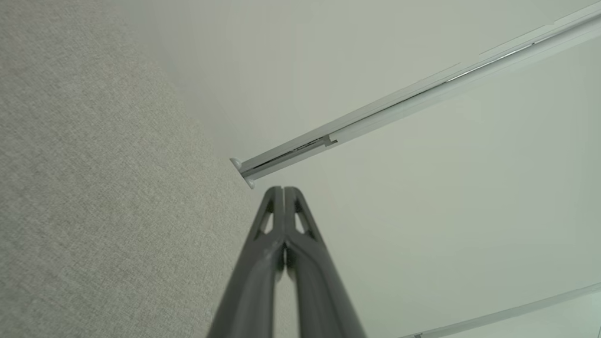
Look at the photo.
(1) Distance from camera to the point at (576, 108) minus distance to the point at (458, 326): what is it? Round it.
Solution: around -0.45 m
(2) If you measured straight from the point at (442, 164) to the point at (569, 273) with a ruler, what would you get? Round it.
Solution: around 0.77 m
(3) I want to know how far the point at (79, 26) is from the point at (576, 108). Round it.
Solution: around 1.03 m
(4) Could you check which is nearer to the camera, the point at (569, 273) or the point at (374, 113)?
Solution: the point at (374, 113)
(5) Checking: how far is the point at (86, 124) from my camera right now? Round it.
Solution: around 0.20 m
